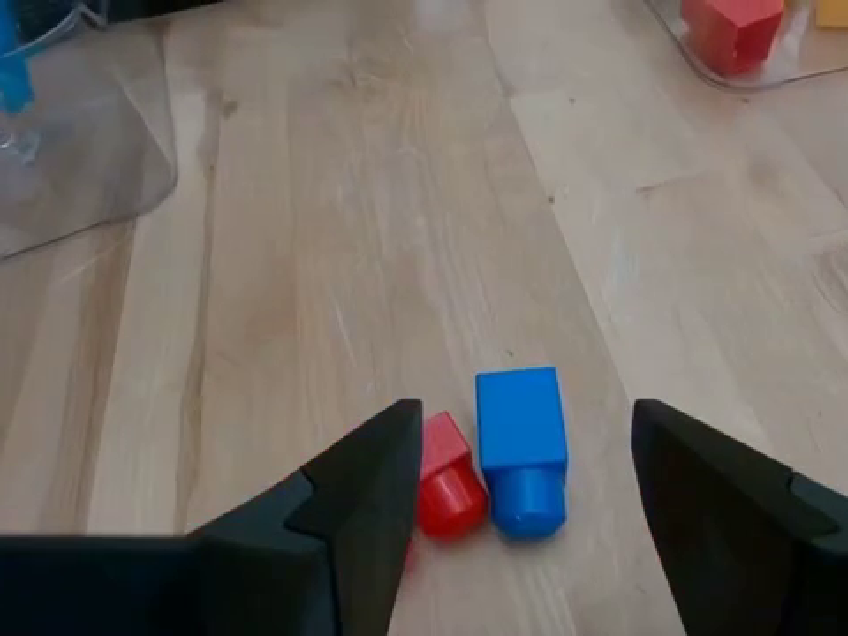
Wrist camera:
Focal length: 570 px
Need the vertical delta between the gripper's pointing axis and the blue block at (523, 444) in end-effector coordinates. No need to be exact.
down: 58 millimetres
Fingertips to the red two-stud block at (453, 506): how far? No need to be exact.
107 millimetres
how far is the blue block at (523, 444) in front of gripper along the direction its pointing
No need to be exact.
81 millimetres
